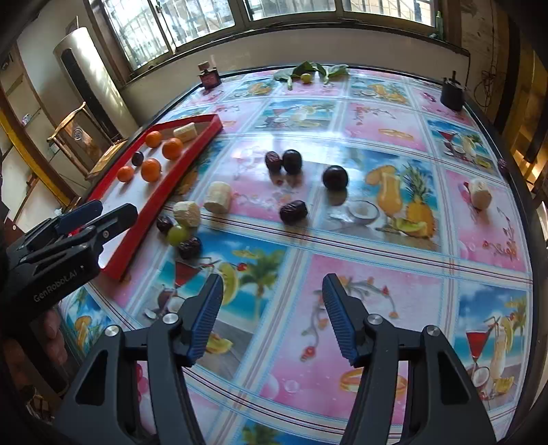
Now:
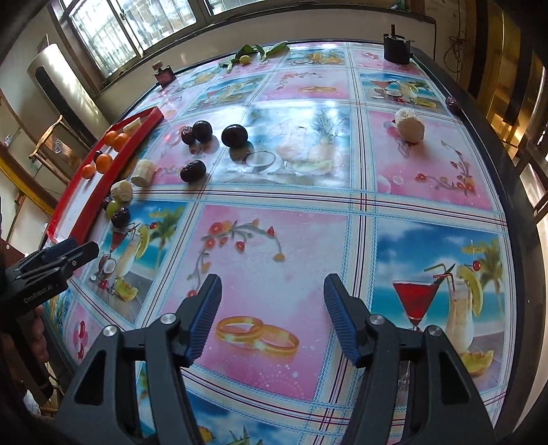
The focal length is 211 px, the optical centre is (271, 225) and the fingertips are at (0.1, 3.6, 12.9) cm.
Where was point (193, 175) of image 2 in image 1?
[295, 217]
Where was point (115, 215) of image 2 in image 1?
[185, 246]
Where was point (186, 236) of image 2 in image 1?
[293, 287]
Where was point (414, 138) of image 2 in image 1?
[482, 206]
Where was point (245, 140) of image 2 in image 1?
[346, 184]
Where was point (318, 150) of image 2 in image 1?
[414, 209]
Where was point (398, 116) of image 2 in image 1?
[474, 186]
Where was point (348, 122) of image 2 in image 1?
[432, 181]
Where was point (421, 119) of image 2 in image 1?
[490, 191]
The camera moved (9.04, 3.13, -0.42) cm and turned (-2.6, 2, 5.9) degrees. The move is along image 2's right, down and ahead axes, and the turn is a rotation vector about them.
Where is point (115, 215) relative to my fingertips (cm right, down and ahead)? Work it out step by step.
In image 1: (185, 246)
Lens distortion: too large to triangulate
Depth by eye ~ 19.3 cm
Right of the camera ~ -17.8 cm
Down from the camera ~ -1.1 cm
Offset = (right, down, depth) - fingertips = (-17.8, -1.1, 19.3) - (0.1, 3.6, 12.9) = (-17.9, -4.7, 6.4) cm
Is that point where the fingertips would close? no
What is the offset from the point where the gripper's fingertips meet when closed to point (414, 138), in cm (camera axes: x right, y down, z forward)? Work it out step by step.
In image 1: (482, 206)
Lens distortion: too large to triangulate
Depth by eye ~ 15.6 cm
Right of the camera ~ 13.7 cm
Down from the camera ~ -8.3 cm
Offset = (right, down, depth) - fingertips = (13.7, -8.3, 15.6) - (0.1, 3.6, 12.9) = (13.6, -11.9, 2.7) cm
Is that point where the fingertips would close? no
